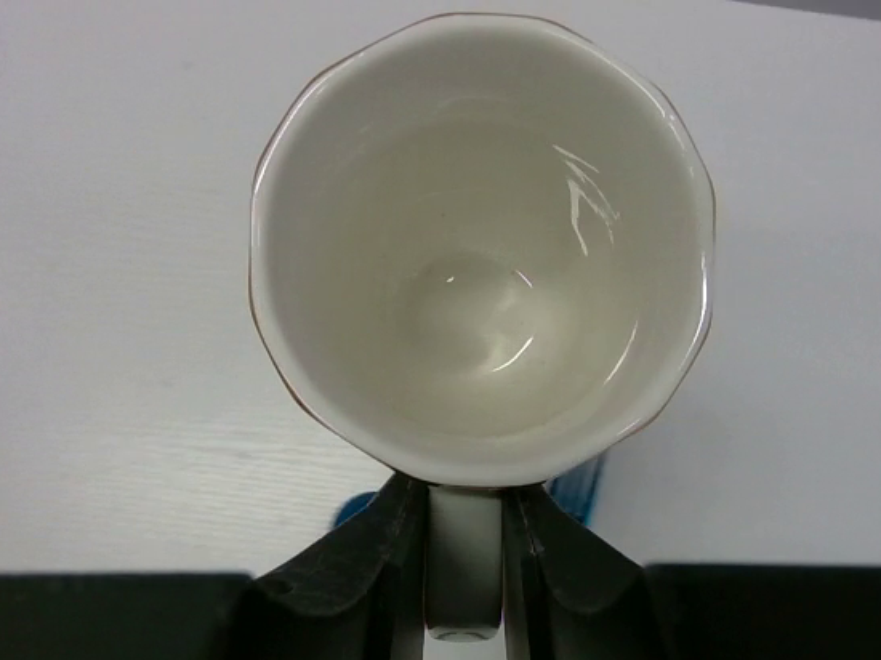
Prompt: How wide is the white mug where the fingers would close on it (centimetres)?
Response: 8.5cm

